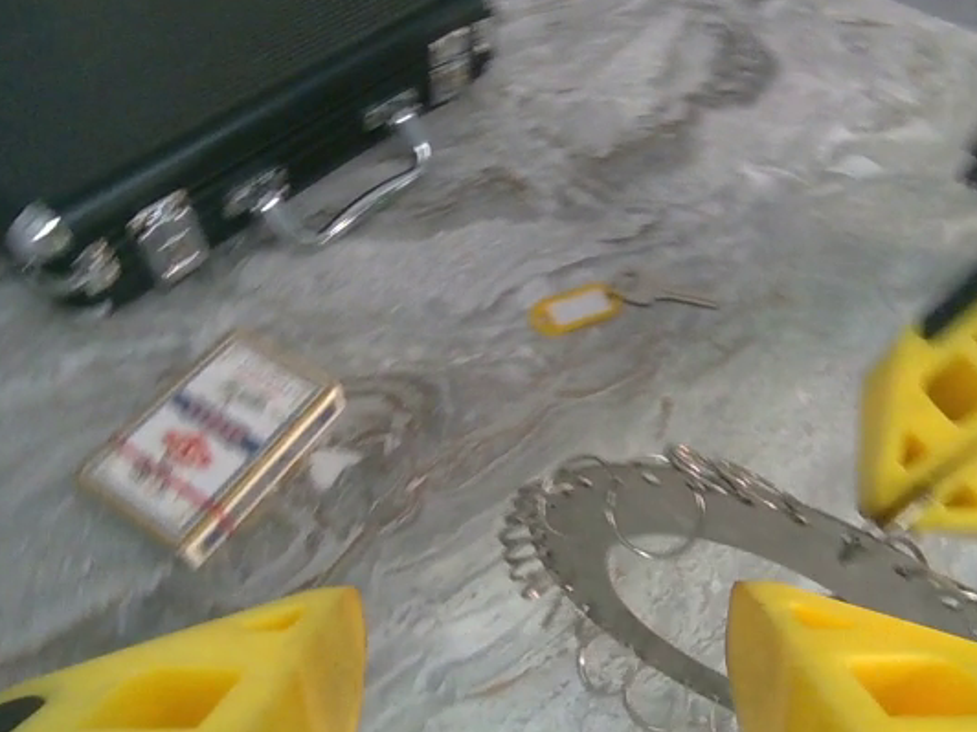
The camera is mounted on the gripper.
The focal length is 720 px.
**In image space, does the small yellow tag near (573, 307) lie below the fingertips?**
no

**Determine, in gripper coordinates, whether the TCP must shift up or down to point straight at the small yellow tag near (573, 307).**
down

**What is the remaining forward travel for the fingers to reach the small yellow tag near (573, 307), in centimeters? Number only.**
27.1

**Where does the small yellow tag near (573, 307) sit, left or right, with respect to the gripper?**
right

